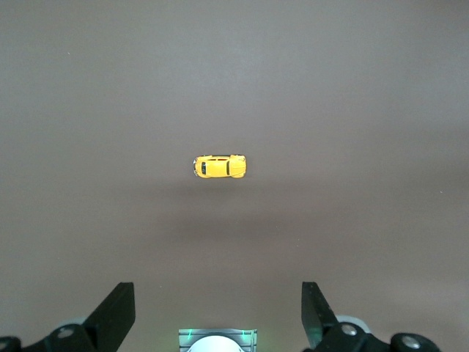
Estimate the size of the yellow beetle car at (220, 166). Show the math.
Actual size ≈ 10.8 cm
Edges: (193, 166), (245, 166)
Size in the image = 245 - 193 = 52 px
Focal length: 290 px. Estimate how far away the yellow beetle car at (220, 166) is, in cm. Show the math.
Depth = focal length · actual size / size in the image = 290 · 10.8 / 52 = 60.2 cm
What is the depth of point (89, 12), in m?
0.54
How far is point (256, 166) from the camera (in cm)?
61.4
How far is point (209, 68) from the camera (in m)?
0.57
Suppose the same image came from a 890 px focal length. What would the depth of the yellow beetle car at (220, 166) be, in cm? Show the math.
Depth = focal length · actual size / size in the image = 890 · 10.8 / 52 = 184.8 cm
